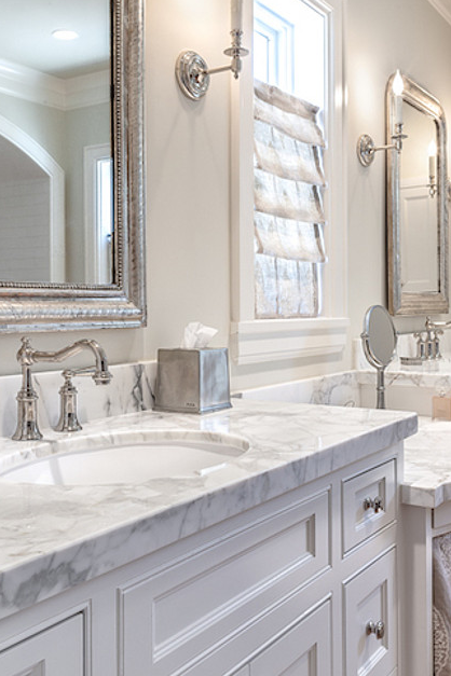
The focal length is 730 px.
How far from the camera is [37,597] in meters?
0.65

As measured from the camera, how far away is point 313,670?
3.73 ft

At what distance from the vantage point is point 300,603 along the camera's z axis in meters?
1.10

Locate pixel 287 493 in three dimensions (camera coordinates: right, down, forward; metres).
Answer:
(0.09, 0.23, 1.06)

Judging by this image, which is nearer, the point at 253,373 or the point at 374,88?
the point at 253,373

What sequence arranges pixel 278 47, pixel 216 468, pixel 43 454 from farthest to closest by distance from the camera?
pixel 278 47 → pixel 43 454 → pixel 216 468

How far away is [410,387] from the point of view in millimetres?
2453

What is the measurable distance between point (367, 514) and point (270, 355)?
0.85 m

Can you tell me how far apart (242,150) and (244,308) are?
42 centimetres

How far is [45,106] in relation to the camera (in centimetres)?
142

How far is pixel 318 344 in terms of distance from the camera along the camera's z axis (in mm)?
2367

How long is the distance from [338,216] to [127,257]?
109 cm

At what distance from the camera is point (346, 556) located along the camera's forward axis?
1242 mm

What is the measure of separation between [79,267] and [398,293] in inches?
68.2

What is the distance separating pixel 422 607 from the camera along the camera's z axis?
57.3 inches

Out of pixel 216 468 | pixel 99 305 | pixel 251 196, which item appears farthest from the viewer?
pixel 251 196

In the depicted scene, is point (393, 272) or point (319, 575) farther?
point (393, 272)

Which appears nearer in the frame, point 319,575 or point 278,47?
point 319,575

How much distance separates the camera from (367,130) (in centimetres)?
274

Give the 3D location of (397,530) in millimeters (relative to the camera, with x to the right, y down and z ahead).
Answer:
(355, 399, 1462)

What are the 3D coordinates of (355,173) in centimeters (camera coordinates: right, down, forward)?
(47, -59, 265)

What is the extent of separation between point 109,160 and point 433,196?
6.96 ft

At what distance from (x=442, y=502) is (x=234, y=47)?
109cm
